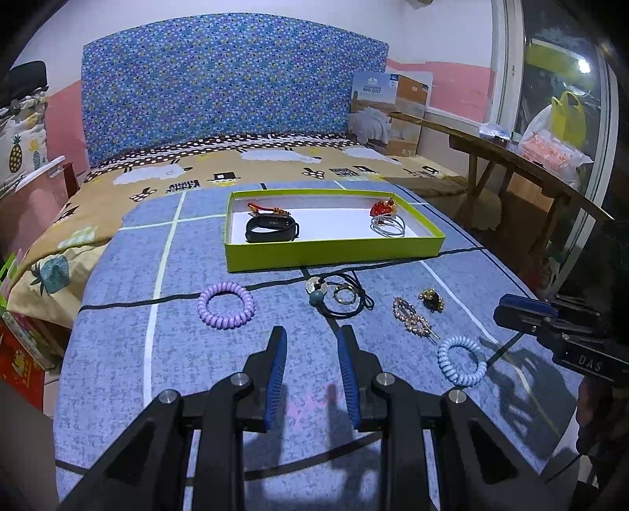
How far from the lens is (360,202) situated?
396 millimetres

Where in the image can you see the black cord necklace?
(340, 297)

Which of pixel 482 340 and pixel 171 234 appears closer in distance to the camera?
pixel 482 340

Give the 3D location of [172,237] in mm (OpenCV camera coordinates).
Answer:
(-186, -44, 286)

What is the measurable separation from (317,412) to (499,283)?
0.310 m

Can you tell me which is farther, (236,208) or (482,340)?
(236,208)

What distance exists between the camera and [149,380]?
0.136 m

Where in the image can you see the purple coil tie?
(226, 305)

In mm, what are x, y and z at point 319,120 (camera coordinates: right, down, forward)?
(57, -967, 1355)

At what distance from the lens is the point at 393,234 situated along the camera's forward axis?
1.101ft

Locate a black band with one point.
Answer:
[272, 229]

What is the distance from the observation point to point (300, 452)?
0.116 metres

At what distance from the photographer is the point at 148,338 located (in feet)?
0.537

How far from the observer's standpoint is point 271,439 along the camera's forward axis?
0.122 m

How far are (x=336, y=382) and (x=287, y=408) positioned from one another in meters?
0.040

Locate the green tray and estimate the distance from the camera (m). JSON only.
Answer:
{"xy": [334, 256], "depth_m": 0.262}

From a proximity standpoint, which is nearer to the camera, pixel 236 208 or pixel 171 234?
pixel 171 234

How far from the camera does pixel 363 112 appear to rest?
49.34 inches

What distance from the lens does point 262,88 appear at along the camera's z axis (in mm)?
1083

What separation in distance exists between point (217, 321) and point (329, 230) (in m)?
0.201

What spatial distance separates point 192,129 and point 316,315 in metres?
1.365
